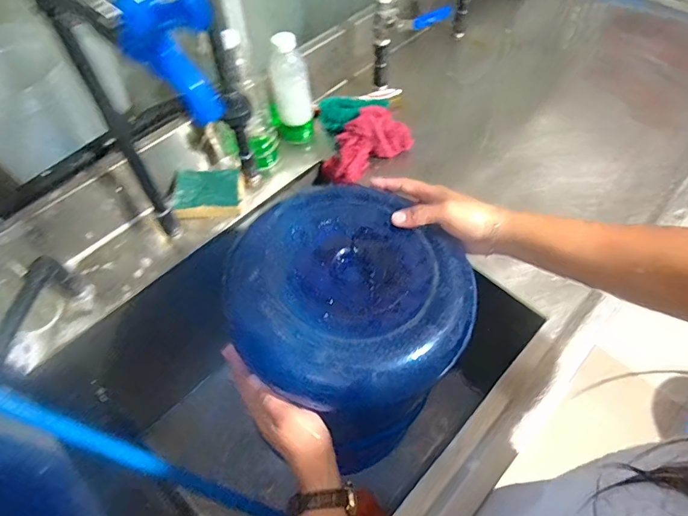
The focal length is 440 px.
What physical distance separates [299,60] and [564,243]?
462 millimetres

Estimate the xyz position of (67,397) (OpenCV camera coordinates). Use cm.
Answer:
(-39.1, 19.7, 62.2)

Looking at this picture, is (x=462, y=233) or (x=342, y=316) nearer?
(x=342, y=316)

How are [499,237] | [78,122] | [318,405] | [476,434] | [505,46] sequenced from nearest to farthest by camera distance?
1. [318,405]
2. [499,237]
3. [78,122]
4. [476,434]
5. [505,46]

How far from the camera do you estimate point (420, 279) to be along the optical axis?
0.433m

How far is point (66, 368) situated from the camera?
0.605 meters

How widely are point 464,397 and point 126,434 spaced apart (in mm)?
619

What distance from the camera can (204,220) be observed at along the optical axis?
679mm

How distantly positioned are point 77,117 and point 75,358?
319 millimetres

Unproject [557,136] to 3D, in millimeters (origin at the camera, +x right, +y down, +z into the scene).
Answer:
(368, -209, 758)

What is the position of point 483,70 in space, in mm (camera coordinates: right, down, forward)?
(352, -472, 1111)

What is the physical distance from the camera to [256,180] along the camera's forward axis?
0.721 metres

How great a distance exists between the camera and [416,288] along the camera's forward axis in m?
0.428

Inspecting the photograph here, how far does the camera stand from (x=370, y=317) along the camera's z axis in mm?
408

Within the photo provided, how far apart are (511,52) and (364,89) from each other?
0.508 metres

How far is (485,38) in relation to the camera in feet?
3.536

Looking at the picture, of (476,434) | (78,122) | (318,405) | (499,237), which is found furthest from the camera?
(476,434)

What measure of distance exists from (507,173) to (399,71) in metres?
0.421

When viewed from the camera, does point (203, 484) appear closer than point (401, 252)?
No

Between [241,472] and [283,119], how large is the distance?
0.639m

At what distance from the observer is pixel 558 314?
1.841 feet

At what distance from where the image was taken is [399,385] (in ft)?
1.258

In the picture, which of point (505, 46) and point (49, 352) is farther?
point (505, 46)
